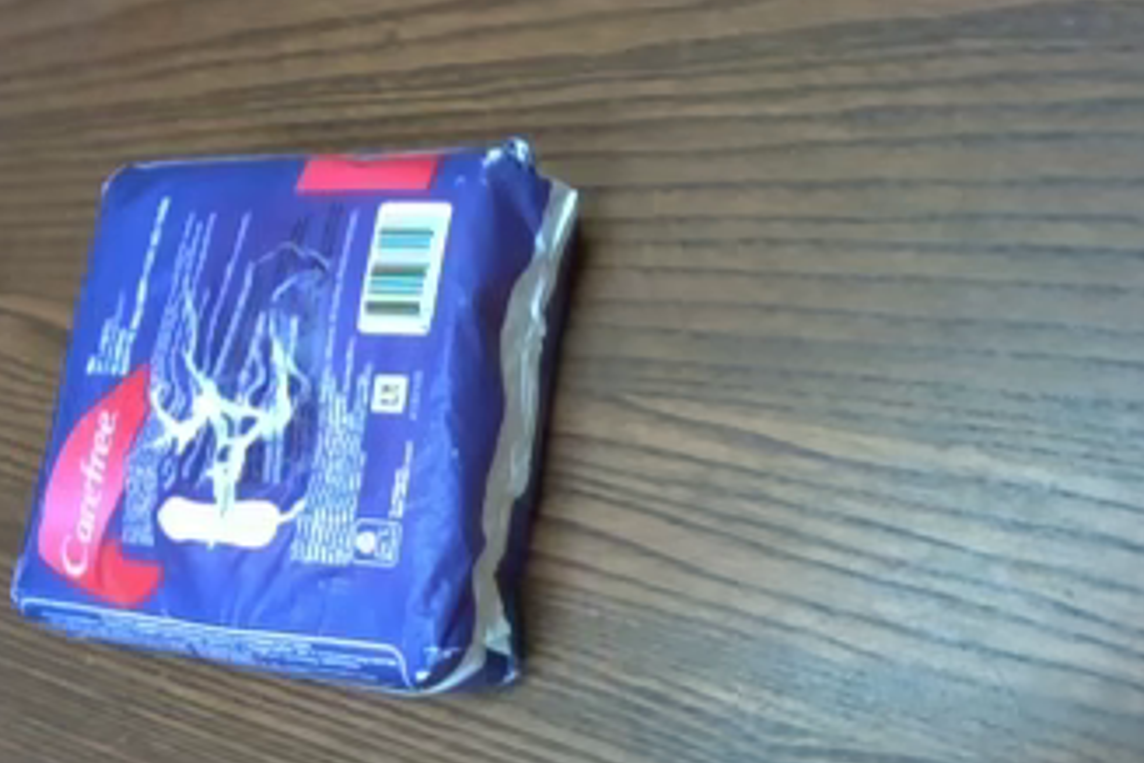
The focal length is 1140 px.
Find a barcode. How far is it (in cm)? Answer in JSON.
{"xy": [411, 222], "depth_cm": 26.7}
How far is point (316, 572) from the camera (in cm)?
25.5
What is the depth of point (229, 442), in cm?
26.9
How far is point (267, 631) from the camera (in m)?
0.256
